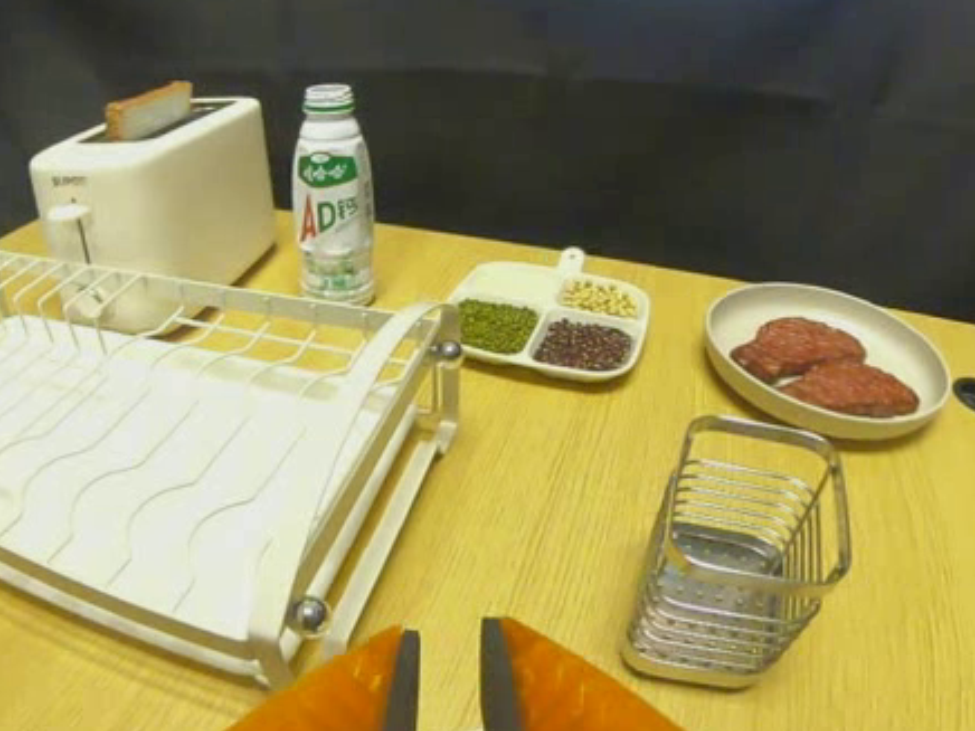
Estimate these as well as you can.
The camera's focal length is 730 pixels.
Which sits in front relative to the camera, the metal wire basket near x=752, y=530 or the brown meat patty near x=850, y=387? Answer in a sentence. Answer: Between the brown meat patty near x=850, y=387 and the metal wire basket near x=752, y=530, the nearer to the camera turns out to be the metal wire basket.
